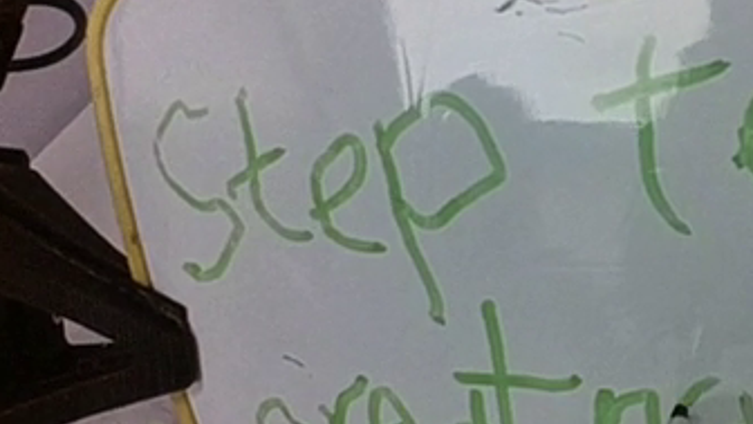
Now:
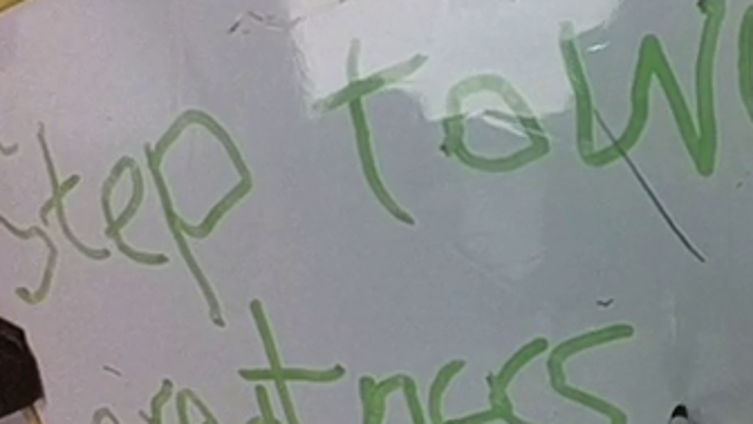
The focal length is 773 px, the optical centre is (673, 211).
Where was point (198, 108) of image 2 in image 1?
[449, 90]
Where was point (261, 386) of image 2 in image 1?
[477, 391]
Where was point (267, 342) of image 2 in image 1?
[495, 345]
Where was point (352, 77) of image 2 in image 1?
[642, 75]
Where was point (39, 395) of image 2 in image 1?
[194, 379]
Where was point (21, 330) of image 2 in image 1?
[183, 308]
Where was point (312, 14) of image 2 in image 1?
[601, 3]
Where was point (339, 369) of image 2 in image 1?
[575, 379]
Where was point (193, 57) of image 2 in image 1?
[449, 34]
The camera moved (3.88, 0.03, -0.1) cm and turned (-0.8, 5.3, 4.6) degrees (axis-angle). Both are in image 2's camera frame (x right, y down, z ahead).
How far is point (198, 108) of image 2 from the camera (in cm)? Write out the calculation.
Match in image 1: (449, 90)
Lens distortion: too large to triangulate
Estimated depth ~ 13.2 cm
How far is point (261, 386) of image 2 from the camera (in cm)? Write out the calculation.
Match in image 1: (477, 391)
Lens distortion: too large to triangulate
Estimated depth ~ 14.9 cm
